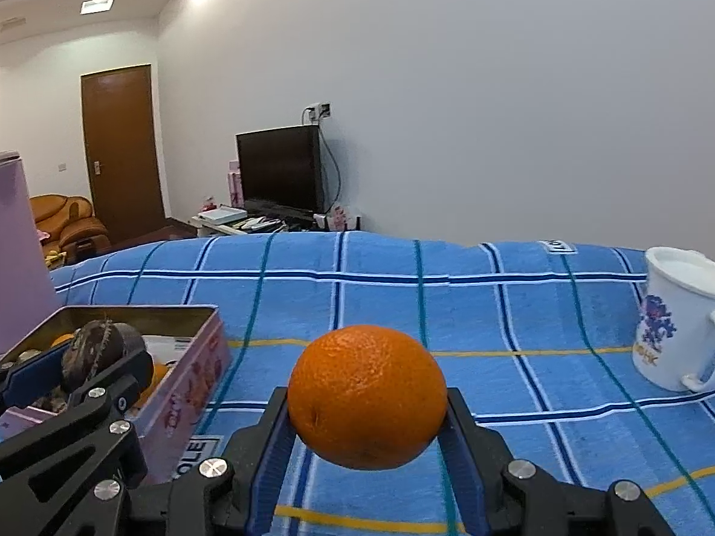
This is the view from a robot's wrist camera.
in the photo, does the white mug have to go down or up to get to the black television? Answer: Up
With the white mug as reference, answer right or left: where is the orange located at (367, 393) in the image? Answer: Left
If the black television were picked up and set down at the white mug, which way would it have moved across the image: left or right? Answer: Right
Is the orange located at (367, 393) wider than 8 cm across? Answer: No
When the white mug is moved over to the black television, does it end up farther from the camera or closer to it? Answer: Farther
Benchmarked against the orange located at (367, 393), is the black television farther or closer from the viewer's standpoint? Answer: Farther
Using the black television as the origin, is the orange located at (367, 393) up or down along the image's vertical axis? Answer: Down
